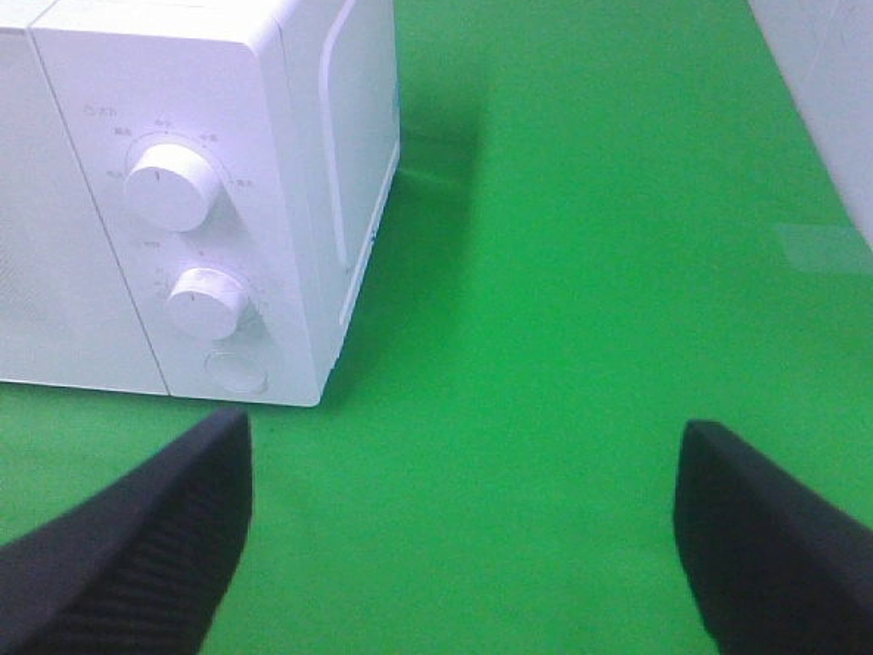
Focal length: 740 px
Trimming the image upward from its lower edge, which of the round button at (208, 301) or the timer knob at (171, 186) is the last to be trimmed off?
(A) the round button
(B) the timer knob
(B) the timer knob
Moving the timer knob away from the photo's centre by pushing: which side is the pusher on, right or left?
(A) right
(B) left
(A) right
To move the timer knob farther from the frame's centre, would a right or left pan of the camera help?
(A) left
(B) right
(B) right
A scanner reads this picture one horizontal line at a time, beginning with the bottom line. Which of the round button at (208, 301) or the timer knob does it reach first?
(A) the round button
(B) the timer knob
(A) the round button
